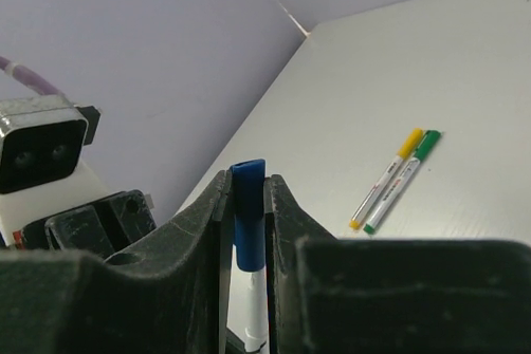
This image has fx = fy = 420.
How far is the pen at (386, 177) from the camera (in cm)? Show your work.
Physical size ≈ 14.1 cm
Opposite edges: (351, 227), (421, 129)
Apparent size = √((421 − 351)² + (227 − 129)²) = 120 px
Depth = focal length × physical size / apparent size = 420 × 14.1 / 120 = 49.4 cm
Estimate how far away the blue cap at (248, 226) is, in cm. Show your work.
Physical size ≈ 4.1 cm
Opposite edges: (248, 162), (248, 272)
Apparent size = 272 − 162 = 110 px
Depth = focal length × physical size / apparent size = 420 × 4.1 / 110 = 15.7 cm
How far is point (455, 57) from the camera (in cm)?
54.3
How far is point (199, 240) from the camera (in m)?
0.085
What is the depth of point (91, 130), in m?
0.228
